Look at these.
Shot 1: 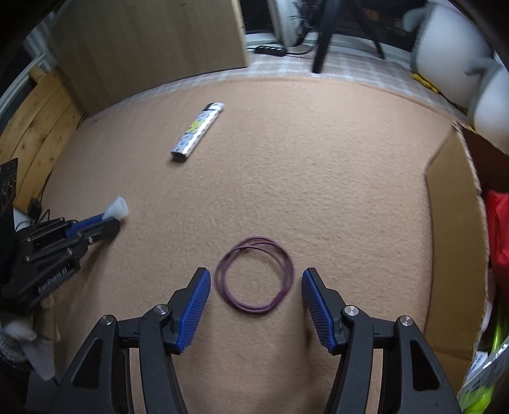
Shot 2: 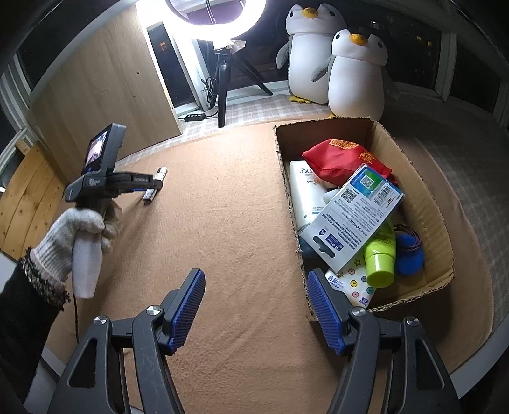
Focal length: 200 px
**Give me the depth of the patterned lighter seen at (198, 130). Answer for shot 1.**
The estimated depth of the patterned lighter seen at (198, 130) from the camera is 19 cm.

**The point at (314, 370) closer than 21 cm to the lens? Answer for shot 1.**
Yes

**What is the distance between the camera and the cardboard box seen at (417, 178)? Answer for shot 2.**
In camera coordinates, the cardboard box seen at (417, 178) has a depth of 18 cm.

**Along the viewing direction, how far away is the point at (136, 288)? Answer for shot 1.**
The distance between the lens and the point at (136, 288) is 15 cm.

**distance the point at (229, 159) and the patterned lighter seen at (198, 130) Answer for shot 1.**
Measured point to point, the point at (229, 159) and the patterned lighter seen at (198, 130) are 6 cm apart.

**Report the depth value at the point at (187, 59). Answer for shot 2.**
The camera sees the point at (187, 59) at a depth of 35 cm.

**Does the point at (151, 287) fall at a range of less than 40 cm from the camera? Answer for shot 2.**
Yes

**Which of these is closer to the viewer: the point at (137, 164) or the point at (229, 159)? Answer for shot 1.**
Comparing how far the point at (137, 164) and the point at (229, 159) are from the camera, the nearer is the point at (229, 159).

